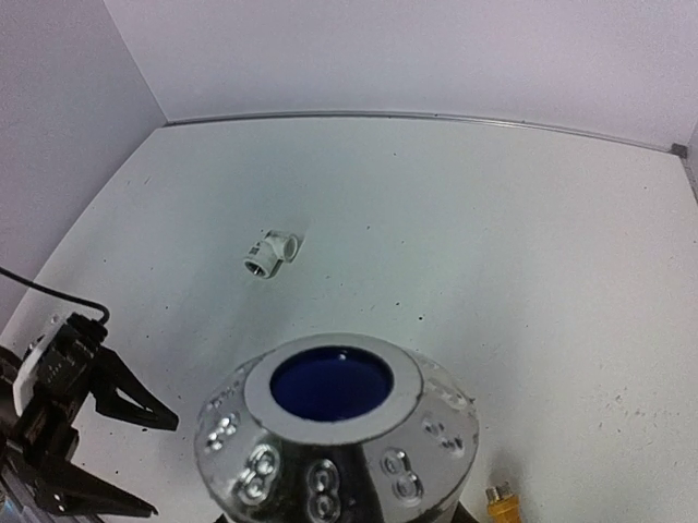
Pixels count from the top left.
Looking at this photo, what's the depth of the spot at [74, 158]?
0.675 m from the camera.
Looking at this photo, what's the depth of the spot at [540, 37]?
0.432 m from the camera.
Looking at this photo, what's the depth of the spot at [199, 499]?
0.303 m from the camera.
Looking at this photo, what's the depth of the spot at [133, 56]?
0.731 m from the camera.
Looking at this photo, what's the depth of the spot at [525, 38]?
0.444 m from the camera.
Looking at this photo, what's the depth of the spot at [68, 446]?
0.200 m from the camera.
